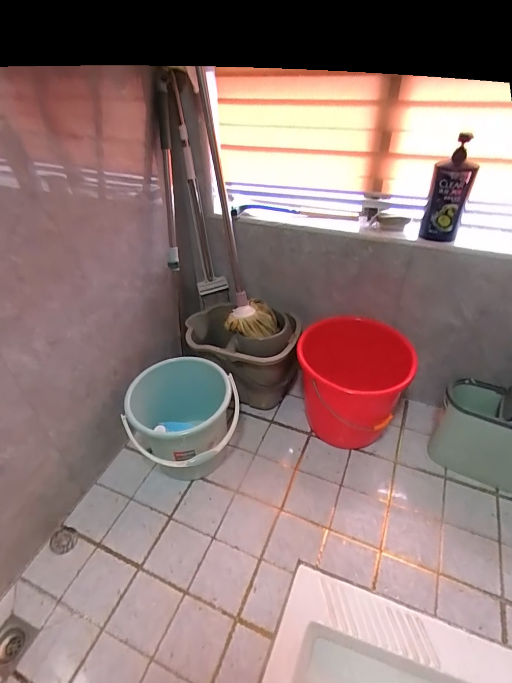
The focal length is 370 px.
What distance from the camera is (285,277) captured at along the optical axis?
1348 millimetres

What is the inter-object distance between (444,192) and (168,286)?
0.861 m

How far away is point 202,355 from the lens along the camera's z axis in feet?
4.160

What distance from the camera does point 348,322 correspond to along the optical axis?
1.208 meters

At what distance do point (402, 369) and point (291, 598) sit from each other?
684 millimetres

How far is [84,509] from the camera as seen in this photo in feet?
3.809

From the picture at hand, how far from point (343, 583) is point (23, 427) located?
0.907m

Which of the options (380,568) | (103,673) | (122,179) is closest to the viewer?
(103,673)

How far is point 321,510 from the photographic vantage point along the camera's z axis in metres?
1.122

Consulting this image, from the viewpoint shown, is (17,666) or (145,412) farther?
(145,412)

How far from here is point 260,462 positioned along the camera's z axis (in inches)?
49.35

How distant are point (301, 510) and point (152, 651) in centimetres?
50.4

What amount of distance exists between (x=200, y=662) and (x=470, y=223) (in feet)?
4.434

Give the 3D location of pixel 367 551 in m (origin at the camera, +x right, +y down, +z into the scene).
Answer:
(0.309, 0.581, 1.036)

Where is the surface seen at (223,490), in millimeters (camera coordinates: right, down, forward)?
(-103, 467, 1177)

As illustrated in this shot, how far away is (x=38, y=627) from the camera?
93.1cm

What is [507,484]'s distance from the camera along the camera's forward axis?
1.135 metres

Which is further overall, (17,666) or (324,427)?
(324,427)

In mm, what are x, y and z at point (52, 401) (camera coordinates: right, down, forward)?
(-541, 160, 998)

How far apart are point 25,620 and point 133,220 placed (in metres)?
1.066

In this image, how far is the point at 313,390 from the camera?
1.186 metres

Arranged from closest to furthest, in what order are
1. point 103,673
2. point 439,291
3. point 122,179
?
point 103,673, point 439,291, point 122,179
